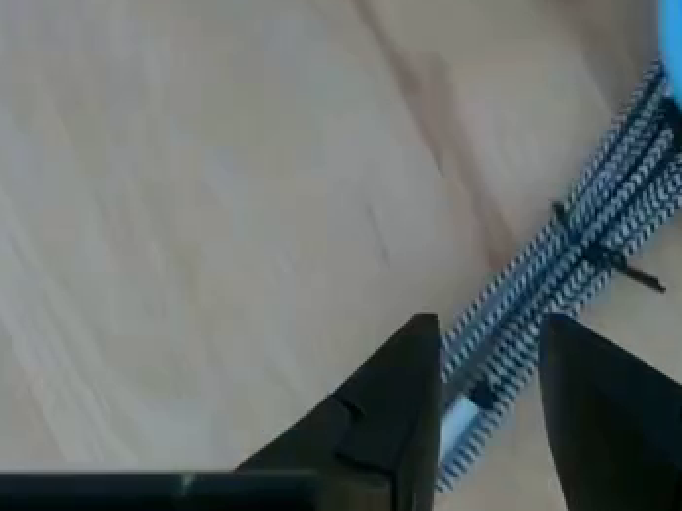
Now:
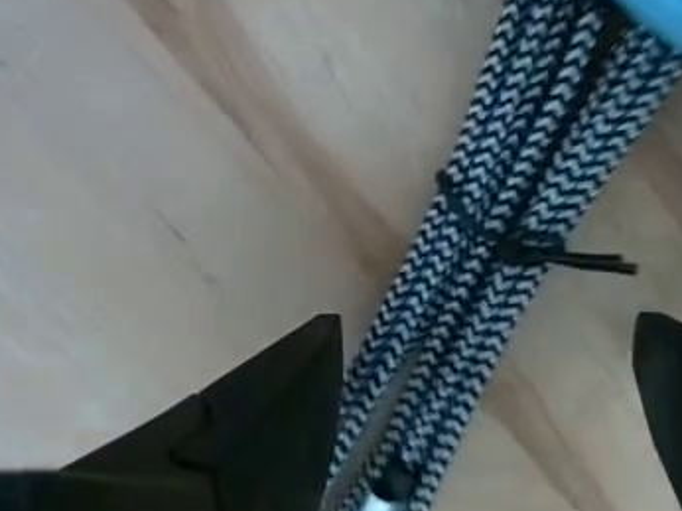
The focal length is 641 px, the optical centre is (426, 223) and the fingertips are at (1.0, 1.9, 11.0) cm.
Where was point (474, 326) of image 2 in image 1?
[557, 301]
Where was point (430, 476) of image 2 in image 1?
[505, 396]
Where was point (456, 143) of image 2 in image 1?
[570, 187]
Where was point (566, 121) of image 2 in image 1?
[641, 188]
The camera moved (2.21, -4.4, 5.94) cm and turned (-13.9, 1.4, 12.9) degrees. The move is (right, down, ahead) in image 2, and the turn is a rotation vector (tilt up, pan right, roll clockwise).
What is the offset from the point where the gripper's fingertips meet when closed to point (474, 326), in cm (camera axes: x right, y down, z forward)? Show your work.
Same point in image 1: (557, 301)
Lens distortion: small
Corrected for the turn = (557, 301) rotated by (13.9, -1.4, -12.9) degrees = (538, 116)
Shift in y = 116 − 326 = -210 px
Pixels from centre = 116 − 223 = -107 px
Depth = (focal length × move down − pixels from centre × move ahead) / shift = (641 × (-4.4) − (-107) × 5.94) / (-210) = (-2820.4 − (-635.58)) / (-210) = -2184.82 / (-210) = 10.4 cm
Right of the camera = (x − centre x) × depth / focal length = (474 − 426) × 10.4 / 641 = 0.8 cm
Down from the camera = (y − centre y) × depth / focal length = (326 − 223) × 10.4 / 641 = 1.7 cm
Offset = (right, down, depth) − fingertips = (0.8, 1.7, 10.4) − (1.0, 1.9, 11.0) = (-0.2, -0.2, -0.6) cm
Between the fingers? yes
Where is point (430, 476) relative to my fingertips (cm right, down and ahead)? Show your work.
Same point in image 1: (505, 396)
Lens distortion: small
Corrected for the turn = (505, 396) rotated by (13.9, -1.4, -12.9) degrees = (505, 218)
Shift in y = 218 − 476 = -258 px
Pixels from centre = 218 − 223 = -5 px
Depth = (focal length × move down − pixels from centre × move ahead) / shift = (641 × (-4.4) − (-5) × 5.94) / (-258) = (-2820.4 − (-29.7)) / (-258) = -2790.7 / (-258) = 10.8 cm
Right of the camera = (x − centre x) × depth / focal length = (430 − 426) × 10.8 / 641 = 0.1 cm
Down from the camera = (y − centre y) × depth / focal length = (476 − 223) × 10.8 / 641 = 4.3 cm
Offset = (right, down, depth) − fingertips = (0.1, 4.3, 10.8) − (1.0, 1.9, 11.0) = (-0.9, 2.4, -0.2) cm
Between the fingers? no
